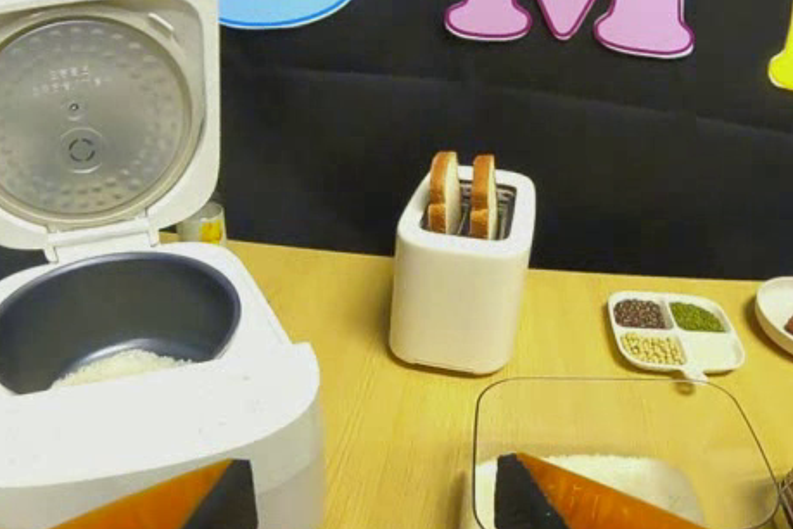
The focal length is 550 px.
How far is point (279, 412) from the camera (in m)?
0.235
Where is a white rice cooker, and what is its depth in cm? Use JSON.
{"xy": [121, 431], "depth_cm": 21.5}
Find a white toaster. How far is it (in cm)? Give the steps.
Location: (465, 293)
Opposite edges: (395, 258), (523, 276)
Apparent size = sqrt((523 - 395)^2 + (276 - 258)^2) = 129 px
Actual size ≈ 11.2 cm
Distance from the camera = focal length * actual size / apparent size = 550 * 11.2 / 129 = 47.8 cm
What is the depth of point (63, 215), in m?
0.420
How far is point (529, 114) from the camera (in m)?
0.674
